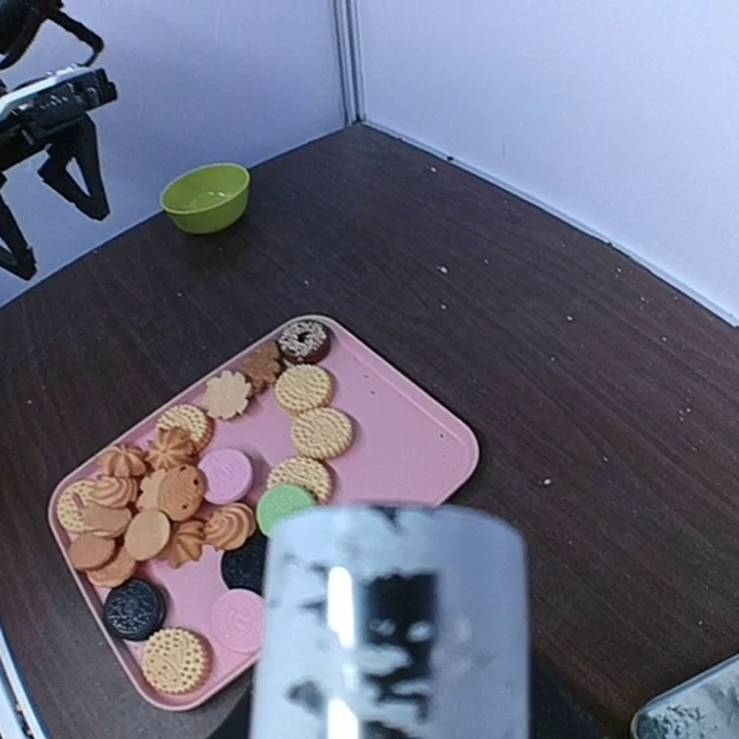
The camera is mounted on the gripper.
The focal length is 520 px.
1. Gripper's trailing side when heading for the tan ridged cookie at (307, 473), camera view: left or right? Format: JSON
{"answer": "right"}
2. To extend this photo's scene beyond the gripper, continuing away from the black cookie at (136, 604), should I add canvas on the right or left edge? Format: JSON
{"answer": "right"}
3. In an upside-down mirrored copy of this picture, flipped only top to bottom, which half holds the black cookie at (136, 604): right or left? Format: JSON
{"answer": "left"}
